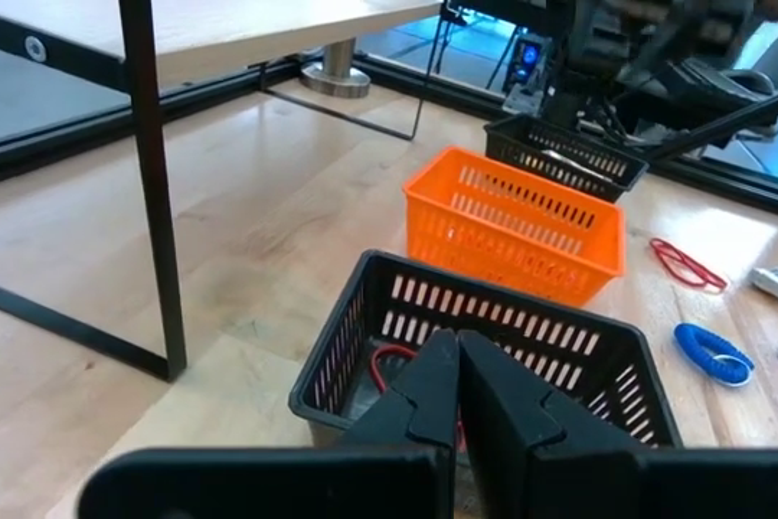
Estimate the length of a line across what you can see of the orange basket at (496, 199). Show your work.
Actual span ≈ 15.0 cm
Edges: (406, 194), (625, 262)
Apparent span = sqrt((625 - 406)^2 + (262 - 194)^2) = 229 px
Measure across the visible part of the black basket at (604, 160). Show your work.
Actual span ≈ 16.6 cm
Edges: (484, 127), (634, 183)
Apparent span = sqrt((634 - 484)^2 + (183 - 127)^2) = 160 px
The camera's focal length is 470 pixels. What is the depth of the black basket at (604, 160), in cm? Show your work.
Depth = focal length * actual span / apparent span = 470 * 16.6 / 160 = 48.8 cm
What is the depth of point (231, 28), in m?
0.203
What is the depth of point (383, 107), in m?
0.629
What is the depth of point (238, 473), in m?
0.035
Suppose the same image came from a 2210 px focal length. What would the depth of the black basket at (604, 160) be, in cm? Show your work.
Depth = focal length * actual span / apparent span = 2210 * 16.6 / 160 = 229.3 cm
